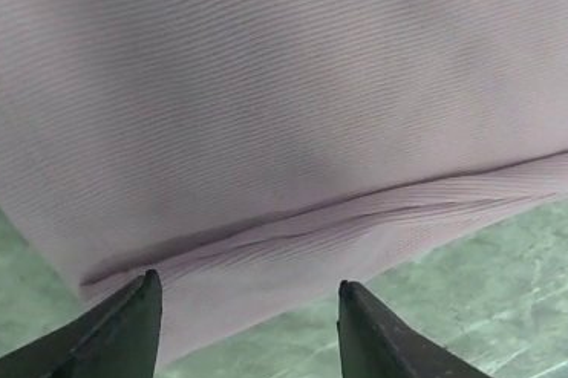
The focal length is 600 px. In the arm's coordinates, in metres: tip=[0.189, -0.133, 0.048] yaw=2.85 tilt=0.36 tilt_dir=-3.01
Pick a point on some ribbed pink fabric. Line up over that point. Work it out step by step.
Ribbed pink fabric: pixel (254, 72)
Going straight down, the gripper lands at: (209, 190)
Error right in the image ≈ 0.014 m
Error up in the image ≈ 0.037 m
Image right, in the arm's axes = (cos(yaw), sin(yaw)) = (cos(2.85), sin(2.85)) = (-0.958, 0.287)
Image up, in the arm's axes = (-sin(yaw), cos(yaw)) = (-0.287, -0.958)
Move = error right × image right + error up × image up = 0.014 × (-0.958, 0.287) + 0.037 × (-0.287, -0.958) = (-0.024, -0.031) m
Goal = tip + move = (0.189, -0.133) + (-0.024, -0.031) = (0.165, -0.164) m
Length of the move = √((-0.024)² + (-0.031)²) = 0.039 m
Lined up before the move (within 0.02 m)? 0.039 ≥ 0.02, so no
